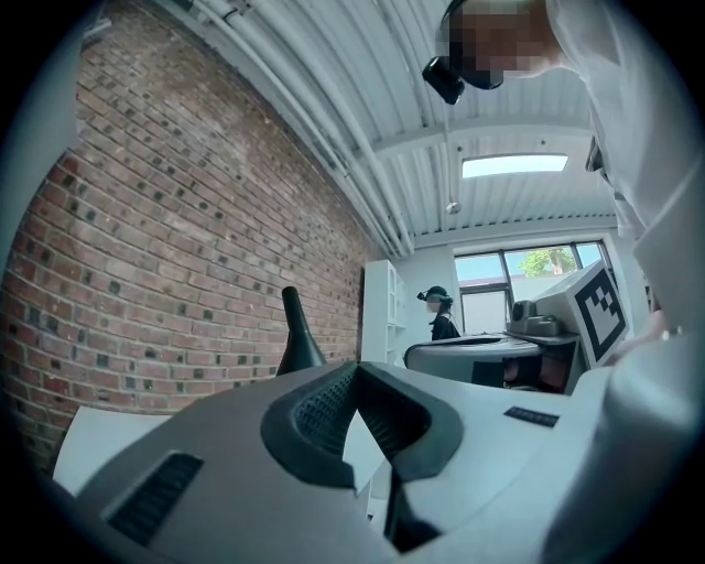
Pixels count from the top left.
Q: Quick one: depth of pixel 359,164? Answer in centimetres. Round it. Leave out the unit.
A: 146
Q: Quick one: depth of pixel 345,158? Answer in centimetres. Round it. Leave out the unit.
A: 125
Q: Quick one: depth of pixel 432,251? Answer in centimetres. Round it. Leave out the unit.
A: 277
Q: Quick one: depth of pixel 349,235? Answer in centimetres. Round it. Leave out the unit.
A: 169
Q: Quick one: depth of pixel 270,311? Answer in centimetres. Round it. Leave out the unit.
A: 80
Q: Quick one: depth of pixel 474,217? Answer in centimetres. Round it. Leave out the unit.
A: 227
